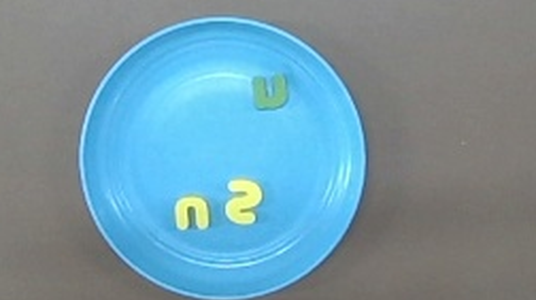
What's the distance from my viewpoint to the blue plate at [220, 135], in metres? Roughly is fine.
0.59m.
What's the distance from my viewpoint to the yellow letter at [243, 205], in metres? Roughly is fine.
0.58m.
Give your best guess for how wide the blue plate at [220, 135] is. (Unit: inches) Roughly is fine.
8in.
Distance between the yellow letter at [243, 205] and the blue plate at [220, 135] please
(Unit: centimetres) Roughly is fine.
5cm.
